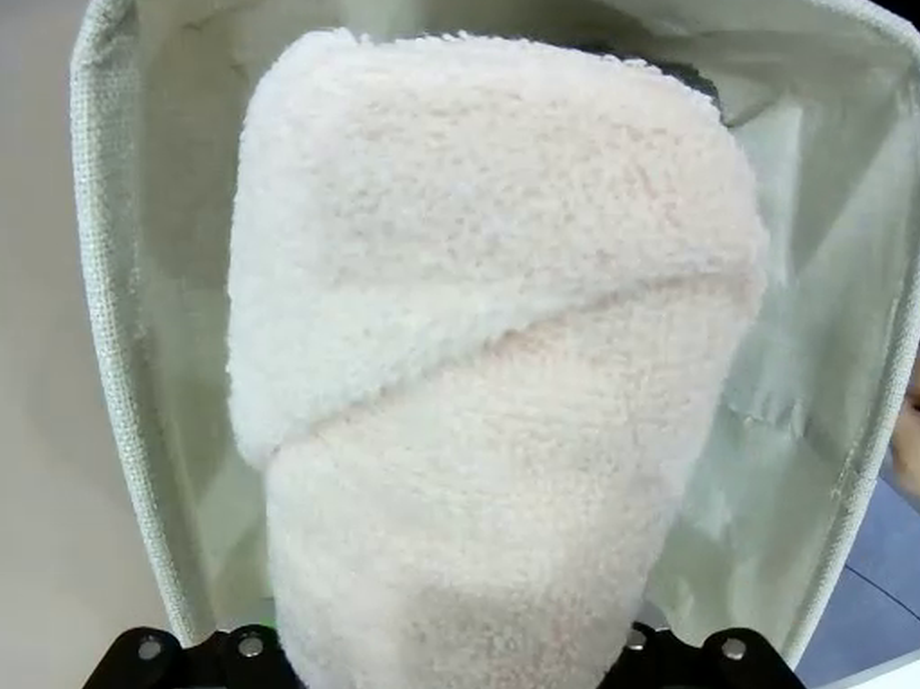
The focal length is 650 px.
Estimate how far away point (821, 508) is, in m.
0.207
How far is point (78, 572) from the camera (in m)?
0.285
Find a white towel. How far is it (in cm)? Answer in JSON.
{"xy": [499, 241], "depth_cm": 7.0}
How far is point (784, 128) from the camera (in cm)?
21.0
